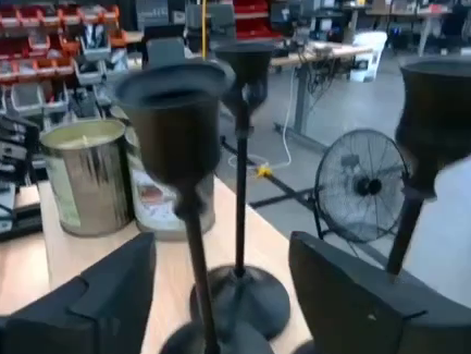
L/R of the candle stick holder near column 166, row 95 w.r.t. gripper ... left
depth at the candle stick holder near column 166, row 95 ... 90 millimeters
